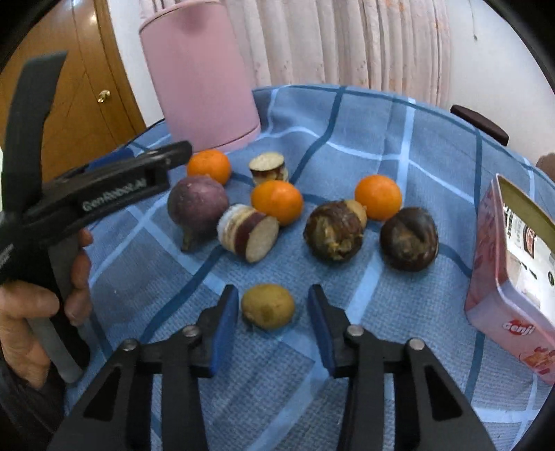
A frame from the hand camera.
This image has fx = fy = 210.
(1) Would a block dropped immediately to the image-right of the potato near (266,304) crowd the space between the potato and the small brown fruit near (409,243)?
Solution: yes
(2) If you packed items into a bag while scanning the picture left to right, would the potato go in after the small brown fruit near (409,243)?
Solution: no
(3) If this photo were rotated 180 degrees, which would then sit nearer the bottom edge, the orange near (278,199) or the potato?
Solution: the orange
